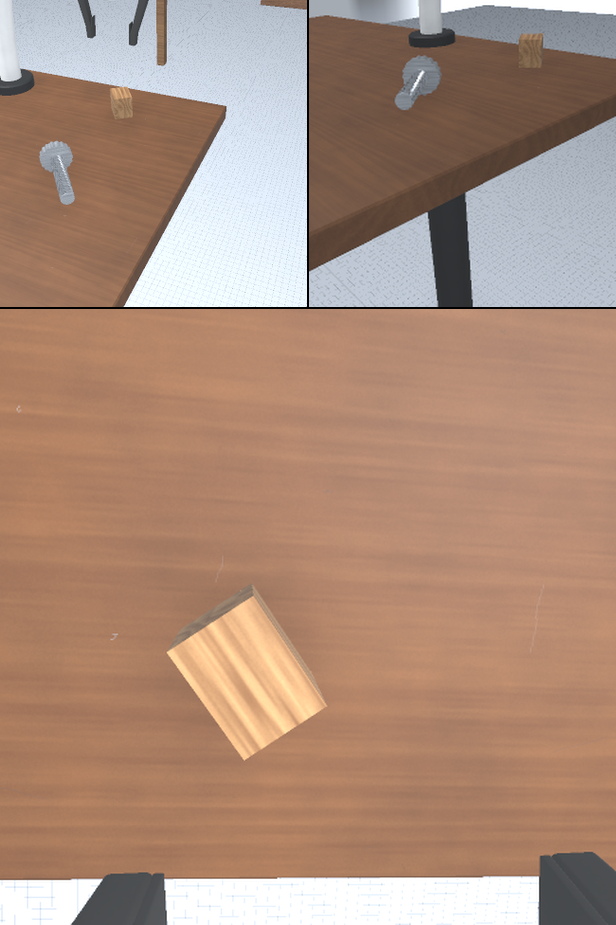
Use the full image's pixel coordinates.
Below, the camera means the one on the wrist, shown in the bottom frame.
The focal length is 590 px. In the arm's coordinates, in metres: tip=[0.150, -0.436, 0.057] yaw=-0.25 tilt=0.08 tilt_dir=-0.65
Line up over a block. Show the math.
Block: pixel (246, 671)
Going straight down, the gripper lands at: (293, 691)
Offset right in the picture ≈ -0.018 m
Offset up in the picture ≈ 0.020 m
Picture right, in the arm's axes = (cos(yaw), sin(yaw)) = (cos(-0.25), sin(-0.25)) = (0.969, -0.247)
Picture up, in the arm's axes = (-sin(yaw), cos(yaw)) = (0.247, 0.969)
Move = offset right * picture right + offset up * picture up = -0.018 * (0.969, -0.247) + 0.020 * (0.247, 0.969) = (-0.013, 0.024) m
Goal = tip + move = (0.150, -0.436) + (-0.013, 0.024) = (0.137, -0.412) m
Length of the move = sqrt((-0.013)^2 + 0.024^2) = 0.027 m
Lined up to begin with (within 0.02 m)? 0.027 >= 0.02, so no
